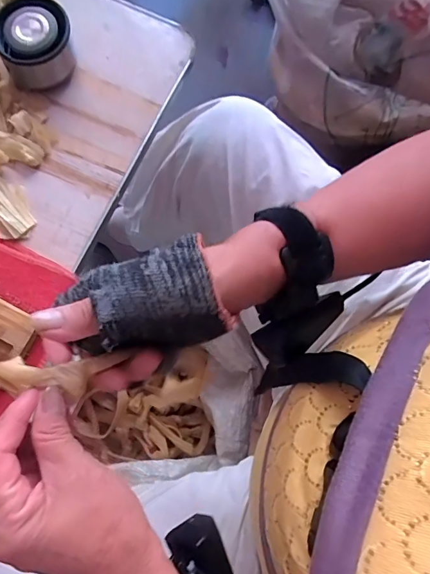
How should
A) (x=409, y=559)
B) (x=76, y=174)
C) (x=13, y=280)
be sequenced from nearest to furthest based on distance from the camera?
(x=409, y=559)
(x=13, y=280)
(x=76, y=174)

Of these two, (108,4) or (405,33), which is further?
(405,33)

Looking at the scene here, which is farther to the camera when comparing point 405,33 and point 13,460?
point 405,33

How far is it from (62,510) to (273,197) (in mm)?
337

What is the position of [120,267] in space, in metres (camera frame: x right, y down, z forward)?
(-0.056, -0.010, 0.240)

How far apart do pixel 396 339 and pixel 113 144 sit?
0.279m

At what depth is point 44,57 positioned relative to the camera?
0.350 m

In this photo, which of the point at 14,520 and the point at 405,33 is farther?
the point at 405,33

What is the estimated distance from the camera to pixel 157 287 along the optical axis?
0.227m

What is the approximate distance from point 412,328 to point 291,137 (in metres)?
0.279

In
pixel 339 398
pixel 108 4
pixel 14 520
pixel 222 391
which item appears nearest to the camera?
pixel 14 520

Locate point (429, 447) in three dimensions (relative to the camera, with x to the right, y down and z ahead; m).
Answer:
(0.091, 0.070, 0.177)

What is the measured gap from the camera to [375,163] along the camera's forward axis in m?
0.306

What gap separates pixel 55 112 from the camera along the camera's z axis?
0.372m

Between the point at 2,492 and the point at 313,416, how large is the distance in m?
0.191

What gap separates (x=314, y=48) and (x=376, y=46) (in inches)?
3.50

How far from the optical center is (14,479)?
0.185 meters

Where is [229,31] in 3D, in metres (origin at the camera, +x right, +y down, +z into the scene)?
(0.023, -0.514, 0.924)

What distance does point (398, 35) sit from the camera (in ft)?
2.123

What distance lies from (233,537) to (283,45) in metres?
0.675

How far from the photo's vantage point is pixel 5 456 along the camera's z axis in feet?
0.619

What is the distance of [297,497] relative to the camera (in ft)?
0.814

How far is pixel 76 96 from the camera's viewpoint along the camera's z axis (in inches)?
14.98
